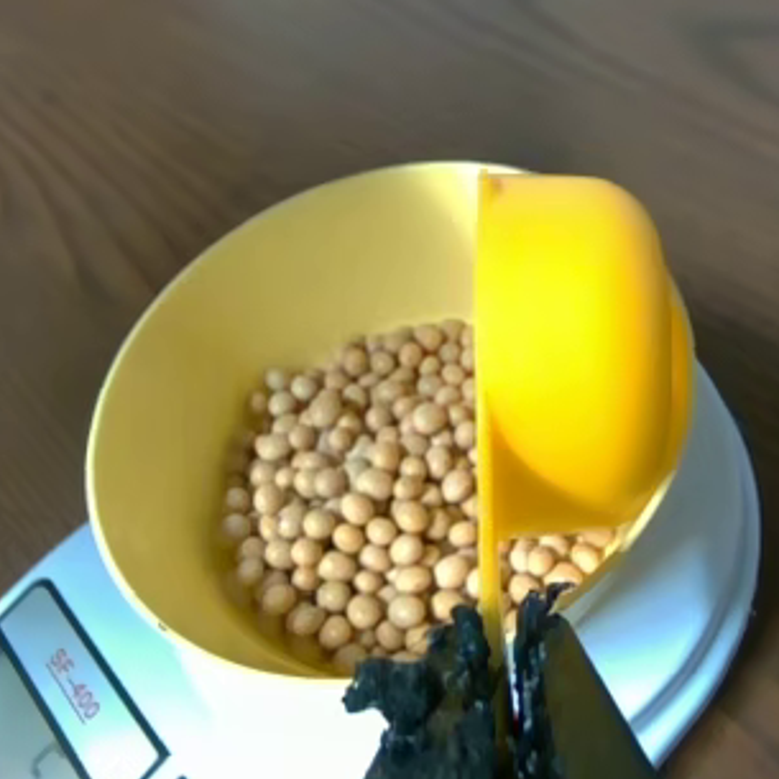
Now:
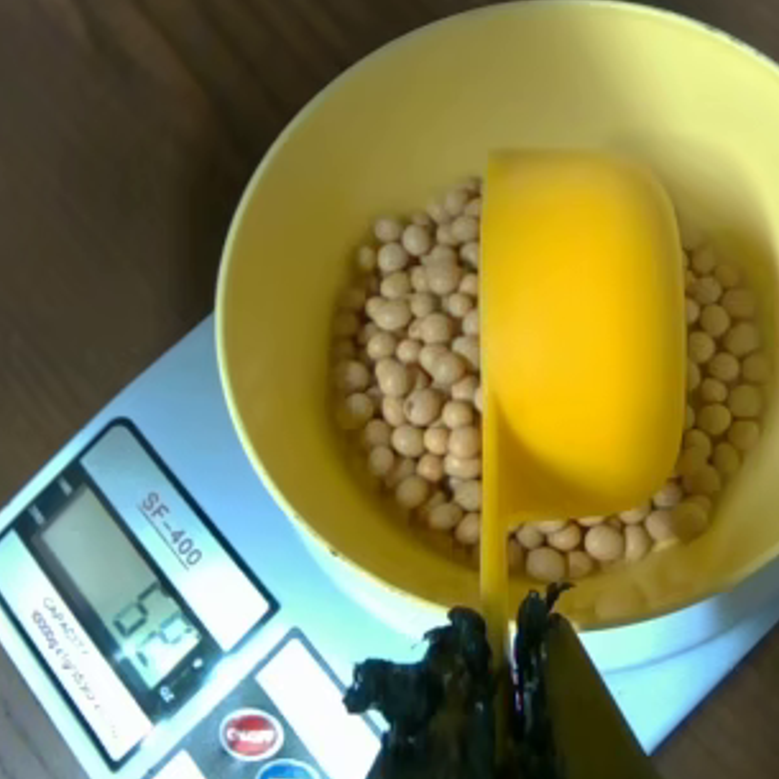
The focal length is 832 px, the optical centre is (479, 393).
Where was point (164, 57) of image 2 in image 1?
[134, 284]
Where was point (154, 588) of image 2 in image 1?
[50, 749]
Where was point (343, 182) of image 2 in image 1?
[232, 334]
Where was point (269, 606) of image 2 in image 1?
[158, 755]
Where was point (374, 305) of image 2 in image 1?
[260, 440]
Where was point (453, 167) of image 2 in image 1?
[339, 323]
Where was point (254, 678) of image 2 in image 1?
out of view
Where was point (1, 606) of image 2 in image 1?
out of view
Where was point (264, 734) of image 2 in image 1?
out of view
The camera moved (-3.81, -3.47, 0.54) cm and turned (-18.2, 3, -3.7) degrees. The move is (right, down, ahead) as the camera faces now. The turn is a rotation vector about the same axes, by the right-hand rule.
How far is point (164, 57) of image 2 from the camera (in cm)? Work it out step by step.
Match in image 1: (134, 284)
Lens distortion: small
Corrected for the turn = (134, 284) rotated by (18.2, -3, 3.7) degrees = (59, -41)
Parallax in x = 59 - 164 = -105 px
Pixels from centre = 59 - 479 = -420 px
Depth = (focal length · move right - pixels from centre · move ahead) / parallax = (832 · (-3.81) - (-420) · 0.54) / (-105) = (-3169.92 - (-226.8)) / (-105) = -2943.12 / (-105) = 28.0 cm
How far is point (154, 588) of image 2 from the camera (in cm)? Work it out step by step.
Match in image 1: (50, 749)
Lens distortion: small
Corrected for the turn = (50, 749) rotated by (18.2, -3, 3.7) degrees = (15, 443)
Parallax in y = 443 - 588 = -145 px
Pixels from centre = 443 - 393 = 50 px
Depth = (focal length · move down - pixels from centre · move ahead) / parallax = (832 · (-3.47) - 50 · 0.54) / (-145) = (-2887.04 - 27) / (-145) = -2914.04 / (-145) = 20.1 cm
